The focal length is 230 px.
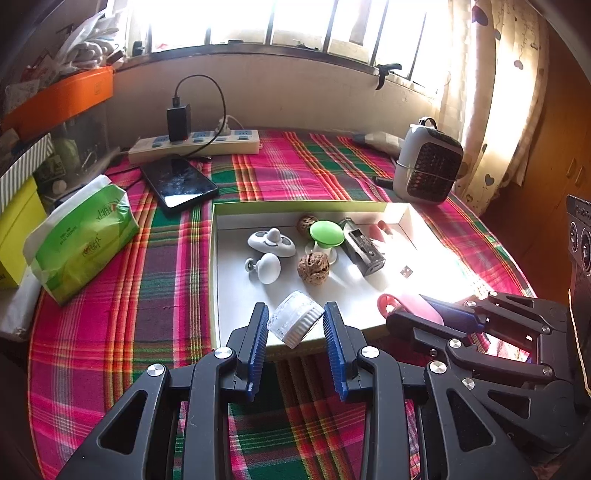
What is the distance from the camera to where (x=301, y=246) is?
0.779ft

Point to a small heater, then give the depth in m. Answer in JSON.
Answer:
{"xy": [429, 163], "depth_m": 0.294}

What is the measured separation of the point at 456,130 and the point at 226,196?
597mm

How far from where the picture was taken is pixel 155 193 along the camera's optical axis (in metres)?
0.258

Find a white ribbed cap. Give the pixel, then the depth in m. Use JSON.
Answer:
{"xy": [294, 321], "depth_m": 0.103}

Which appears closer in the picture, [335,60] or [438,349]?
[438,349]

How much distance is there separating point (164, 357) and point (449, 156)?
1.456ft

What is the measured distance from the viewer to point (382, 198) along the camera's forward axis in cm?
34.3

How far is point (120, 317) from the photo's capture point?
0.150 m

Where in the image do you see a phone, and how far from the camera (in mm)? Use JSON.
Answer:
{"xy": [179, 183], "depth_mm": 275}

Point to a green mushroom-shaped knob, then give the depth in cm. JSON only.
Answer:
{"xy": [327, 233], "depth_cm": 21.2}

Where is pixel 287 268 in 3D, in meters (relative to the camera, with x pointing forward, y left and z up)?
(0.215, 0.007, -0.016)

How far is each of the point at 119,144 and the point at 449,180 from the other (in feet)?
2.344

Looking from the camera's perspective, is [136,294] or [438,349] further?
[136,294]

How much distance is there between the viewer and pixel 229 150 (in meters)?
0.366

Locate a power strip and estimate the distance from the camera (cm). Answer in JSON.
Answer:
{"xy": [196, 144], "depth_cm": 34.2}

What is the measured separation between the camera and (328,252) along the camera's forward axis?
0.737 feet

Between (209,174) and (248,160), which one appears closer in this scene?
(209,174)

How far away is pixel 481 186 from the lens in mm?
686

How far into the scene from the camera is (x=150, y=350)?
14.0cm

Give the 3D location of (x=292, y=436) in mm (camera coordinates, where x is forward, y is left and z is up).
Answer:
(117, 2, -127)

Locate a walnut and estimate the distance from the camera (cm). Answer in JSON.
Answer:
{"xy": [313, 269], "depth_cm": 18.9}

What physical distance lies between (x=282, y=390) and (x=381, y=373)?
10.2 cm
